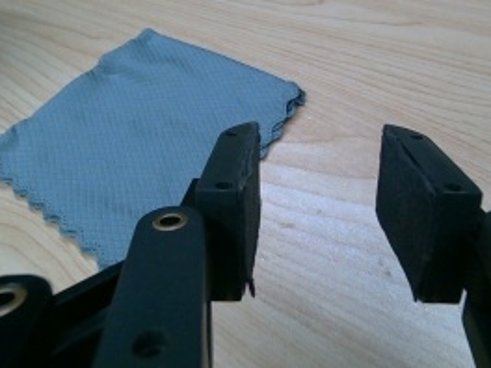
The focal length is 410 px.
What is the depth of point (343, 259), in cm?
15.2
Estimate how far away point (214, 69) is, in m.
0.227
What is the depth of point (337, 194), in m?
0.171
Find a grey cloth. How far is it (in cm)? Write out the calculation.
Position in the image: (103, 157)
Endpoints: (43, 211), (239, 63)
Span in pixels = sqrt((239 - 43)**2 + (211 - 63)**2) = 246 px
Real span ~ 12.1 cm
Distance = focal length * real span / span in pixels = 410 * 12.1 / 246 = 20.2 cm
